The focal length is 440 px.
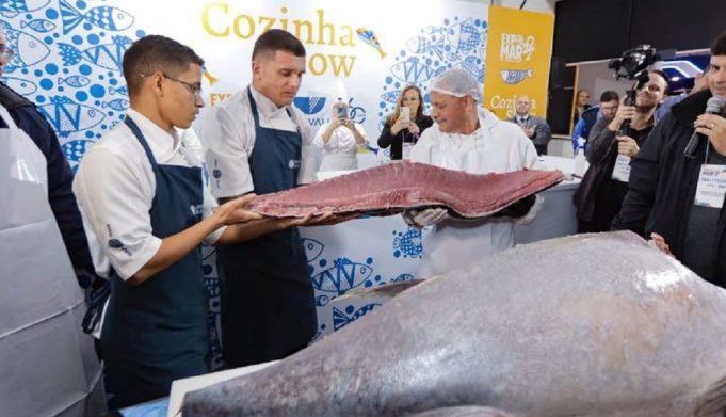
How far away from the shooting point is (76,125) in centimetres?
352

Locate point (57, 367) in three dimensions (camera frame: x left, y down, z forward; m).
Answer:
(1.23, 0.64, 1.80)

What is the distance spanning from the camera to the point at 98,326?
155 centimetres

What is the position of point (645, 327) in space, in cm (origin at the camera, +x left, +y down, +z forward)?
(-43, 18, 68)

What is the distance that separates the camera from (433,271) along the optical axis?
2220 mm

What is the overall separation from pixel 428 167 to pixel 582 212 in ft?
4.89

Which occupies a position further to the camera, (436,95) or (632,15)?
(632,15)

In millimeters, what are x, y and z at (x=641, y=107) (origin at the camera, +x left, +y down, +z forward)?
(-1726, -628, 2735)

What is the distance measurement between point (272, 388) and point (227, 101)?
1.81 metres

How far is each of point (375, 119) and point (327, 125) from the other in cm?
115

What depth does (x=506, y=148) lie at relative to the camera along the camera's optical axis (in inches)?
90.4

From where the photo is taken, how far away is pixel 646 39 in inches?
319

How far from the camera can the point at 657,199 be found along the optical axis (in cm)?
200

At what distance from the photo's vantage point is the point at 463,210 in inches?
72.4

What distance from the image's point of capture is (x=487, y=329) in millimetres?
685

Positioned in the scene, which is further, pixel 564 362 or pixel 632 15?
pixel 632 15

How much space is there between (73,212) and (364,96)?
346cm

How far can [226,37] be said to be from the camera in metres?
4.11

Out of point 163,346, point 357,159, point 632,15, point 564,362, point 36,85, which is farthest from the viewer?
point 632,15

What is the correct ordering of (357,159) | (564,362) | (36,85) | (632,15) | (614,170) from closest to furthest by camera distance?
(564,362) → (614,170) → (36,85) → (357,159) → (632,15)

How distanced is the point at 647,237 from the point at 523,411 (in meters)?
1.73

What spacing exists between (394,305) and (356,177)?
4.21ft

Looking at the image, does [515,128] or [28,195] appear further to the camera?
[515,128]
